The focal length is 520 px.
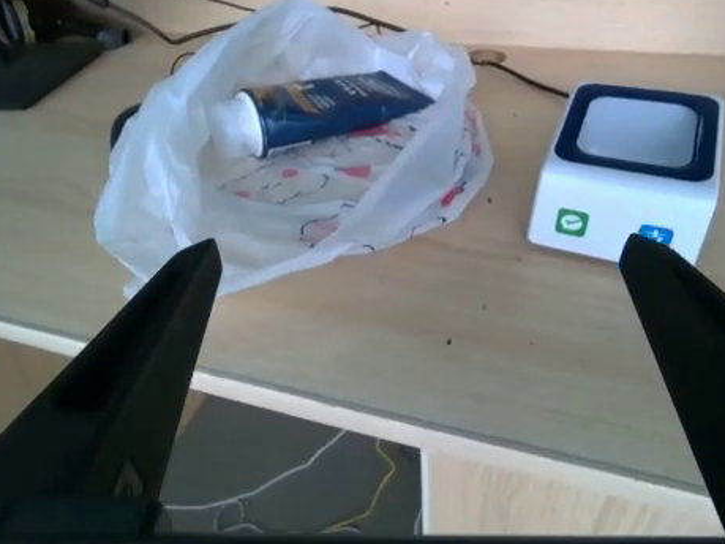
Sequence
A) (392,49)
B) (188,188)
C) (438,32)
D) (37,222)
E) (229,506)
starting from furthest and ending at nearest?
(229,506) > (438,32) > (392,49) > (37,222) > (188,188)

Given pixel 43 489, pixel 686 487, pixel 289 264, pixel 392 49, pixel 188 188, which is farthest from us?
pixel 392 49

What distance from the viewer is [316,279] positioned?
358 millimetres

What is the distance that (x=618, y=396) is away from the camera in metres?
0.273

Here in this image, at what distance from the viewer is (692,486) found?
0.776 ft

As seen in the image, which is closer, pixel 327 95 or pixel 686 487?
pixel 686 487

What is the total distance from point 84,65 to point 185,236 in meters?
0.508

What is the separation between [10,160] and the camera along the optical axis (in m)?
0.540

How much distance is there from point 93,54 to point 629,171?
0.712 metres

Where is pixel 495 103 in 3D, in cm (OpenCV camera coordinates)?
(13.5, -17.0, 52.5)

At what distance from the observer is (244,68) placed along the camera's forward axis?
46.3 cm

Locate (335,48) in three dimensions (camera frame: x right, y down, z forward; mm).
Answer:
(-27, -225, 530)

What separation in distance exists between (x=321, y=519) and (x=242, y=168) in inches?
38.99

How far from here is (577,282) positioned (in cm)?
33.4

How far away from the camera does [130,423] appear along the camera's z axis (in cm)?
7.7

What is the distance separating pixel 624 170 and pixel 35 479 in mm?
328

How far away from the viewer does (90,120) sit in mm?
592

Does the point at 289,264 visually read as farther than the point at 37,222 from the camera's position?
No

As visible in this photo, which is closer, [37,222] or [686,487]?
[686,487]

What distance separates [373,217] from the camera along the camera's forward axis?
1.101 ft

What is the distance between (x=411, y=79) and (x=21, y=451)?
528mm

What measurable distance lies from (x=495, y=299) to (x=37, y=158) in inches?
18.81

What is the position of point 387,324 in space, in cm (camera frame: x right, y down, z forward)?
(1.6, 3.3, 32.4)
